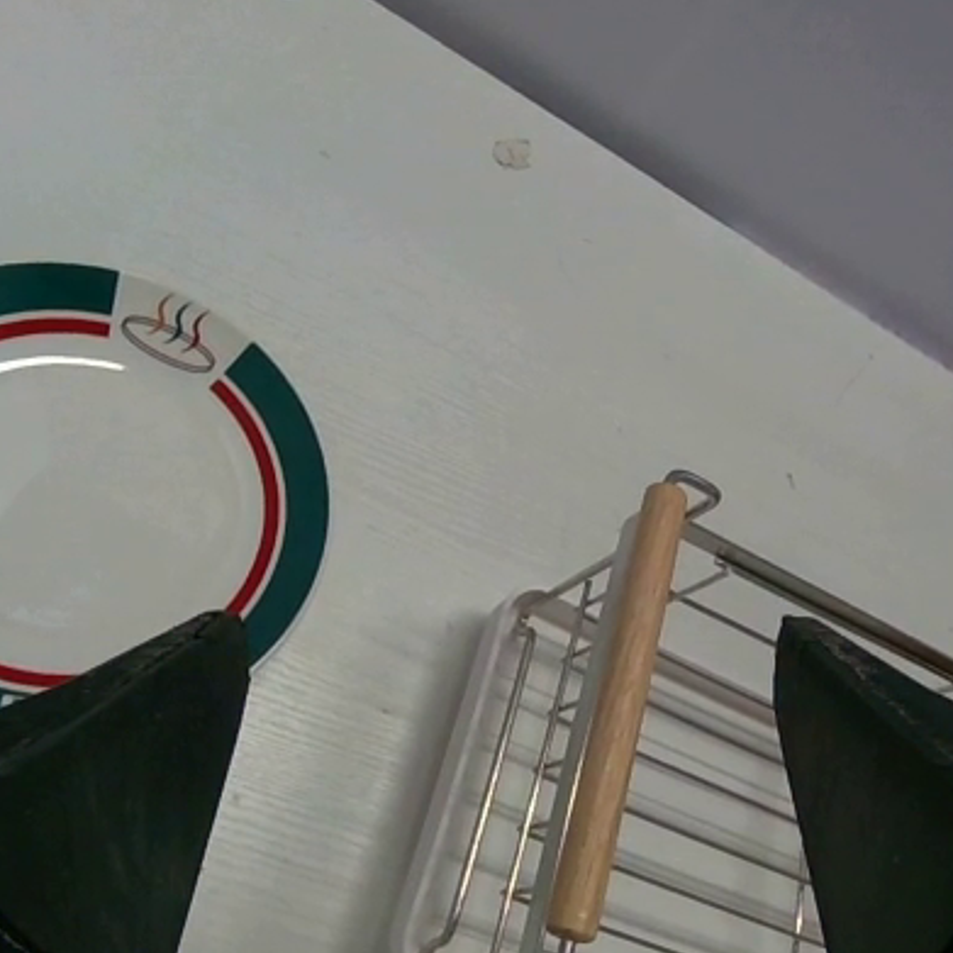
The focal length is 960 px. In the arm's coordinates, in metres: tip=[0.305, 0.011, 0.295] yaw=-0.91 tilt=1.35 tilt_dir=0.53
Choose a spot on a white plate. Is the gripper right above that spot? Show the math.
White plate: at (45, 486)
Where the gripper would land: (181, 830)
Error right in the picture ≈ -0.075 m
Error up in the picture ≈ 0.128 m
Picture right, in the arm's axes = (cos(yaw), sin(yaw)) = (cos(-0.91), sin(-0.91)) = (0.614, -0.790)
Picture up, in the arm's axes = (-sin(yaw), cos(yaw)) = (0.790, 0.614)
Move = error right * picture right + error up * picture up = -0.075 * (0.614, -0.790) + 0.128 * (0.790, 0.614) = (0.055, 0.138) m
Goal = tip + move = (0.305, 0.011) + (0.055, 0.138) = (0.360, 0.149) m
Length of the move = sqrt(0.055^2 + 0.138^2) = 0.149 m
Lined up (within 0.02 m)? 0.149 >= 0.02, so no
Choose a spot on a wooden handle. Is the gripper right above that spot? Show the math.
Wooden handle: at (615, 705)
Where the gripper would land: (181, 830)
Error right in the picture ≈ 0.088 m
Error up in the picture ≈ 0.022 m
Picture right, in the arm's axes = (cos(yaw), sin(yaw)) = (cos(-0.91), sin(-0.91)) = (0.614, -0.790)
Picture up, in the arm's axes = (-sin(yaw), cos(yaw)) = (0.790, 0.614)
Move = error right * picture right + error up * picture up = 0.088 * (0.614, -0.790) + 0.022 * (0.790, 0.614) = (0.071, -0.056) m
Goal = tip + move = (0.305, 0.011) + (0.071, -0.056) = (0.376, -0.045) m
Length of the move = sqrt(0.071^2 + (-0.056)^2) = 0.090 m
Lined up (within 0.02 m)? 0.090 >= 0.02, so no
